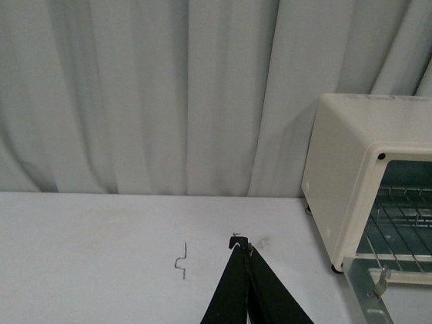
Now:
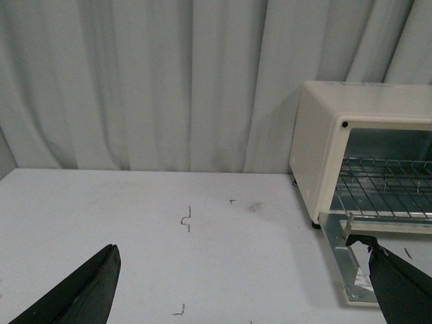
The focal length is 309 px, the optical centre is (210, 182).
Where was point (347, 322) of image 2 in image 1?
out of view
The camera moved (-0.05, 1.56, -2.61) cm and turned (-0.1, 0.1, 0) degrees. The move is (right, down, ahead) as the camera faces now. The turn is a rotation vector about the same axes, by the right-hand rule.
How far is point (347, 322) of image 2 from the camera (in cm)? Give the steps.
Same point in image 1: out of view, so can't triangulate
Depth ≈ 36.2 cm
